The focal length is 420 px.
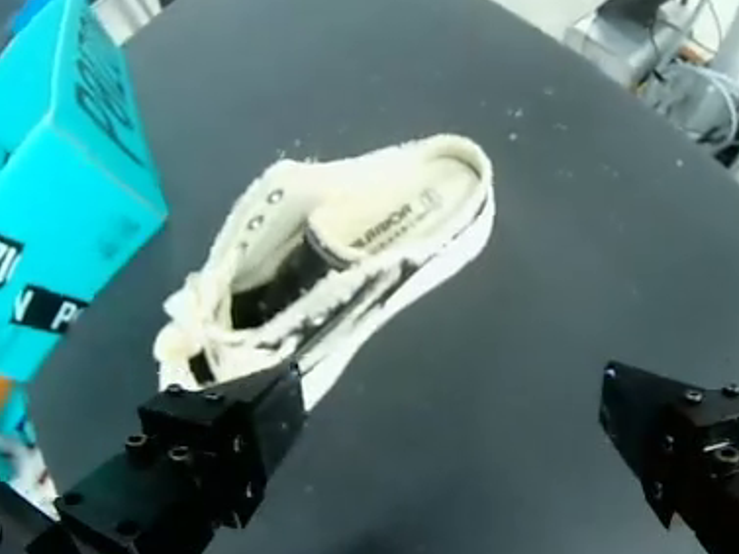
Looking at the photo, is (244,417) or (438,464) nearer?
(244,417)

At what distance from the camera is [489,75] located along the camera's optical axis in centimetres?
31.1

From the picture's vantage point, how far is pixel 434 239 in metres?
0.210

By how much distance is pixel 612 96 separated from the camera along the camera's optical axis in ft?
0.914

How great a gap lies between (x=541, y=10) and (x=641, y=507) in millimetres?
1681

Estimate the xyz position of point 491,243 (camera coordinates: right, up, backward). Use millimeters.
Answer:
(80, 22, -266)

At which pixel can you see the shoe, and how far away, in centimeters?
(332, 259), 19.5 centimeters

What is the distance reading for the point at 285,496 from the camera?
247mm

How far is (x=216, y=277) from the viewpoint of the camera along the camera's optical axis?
0.217 meters

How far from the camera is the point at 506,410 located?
23.2 centimetres

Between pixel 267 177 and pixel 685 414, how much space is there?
19.6cm

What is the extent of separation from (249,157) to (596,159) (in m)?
0.285

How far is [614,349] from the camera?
22.4 cm

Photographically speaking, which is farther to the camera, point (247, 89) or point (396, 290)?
point (247, 89)

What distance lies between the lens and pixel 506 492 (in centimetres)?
21.6

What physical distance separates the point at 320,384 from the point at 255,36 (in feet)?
1.261

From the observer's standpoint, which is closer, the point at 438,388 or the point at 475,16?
the point at 438,388

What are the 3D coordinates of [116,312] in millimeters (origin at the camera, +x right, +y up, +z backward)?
(-233, -38, -327)
